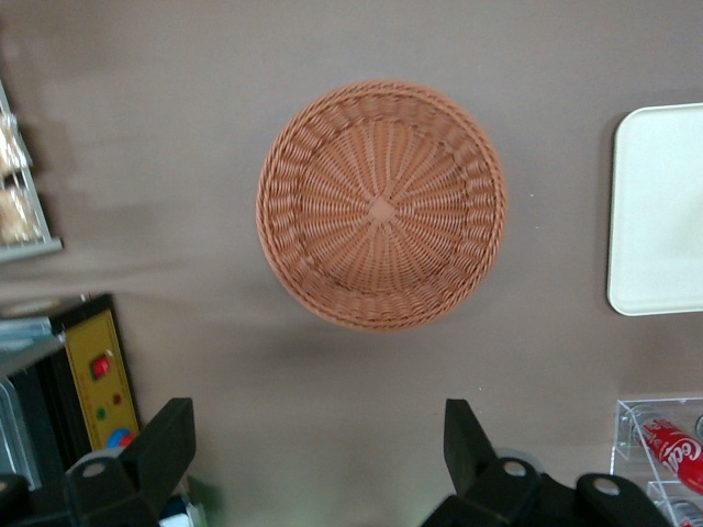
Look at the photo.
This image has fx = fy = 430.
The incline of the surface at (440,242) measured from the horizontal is 2 deg.
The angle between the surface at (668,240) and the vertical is 90 deg.
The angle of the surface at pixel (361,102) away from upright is 29 deg.
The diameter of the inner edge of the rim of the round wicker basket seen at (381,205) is 0.27 m.
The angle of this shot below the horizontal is 79 deg.
